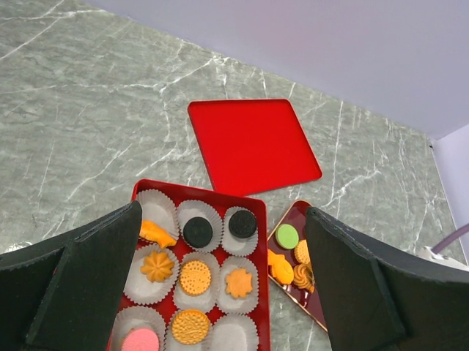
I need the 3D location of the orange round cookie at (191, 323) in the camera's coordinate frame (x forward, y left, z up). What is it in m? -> (0.369, 0.054, -0.190)
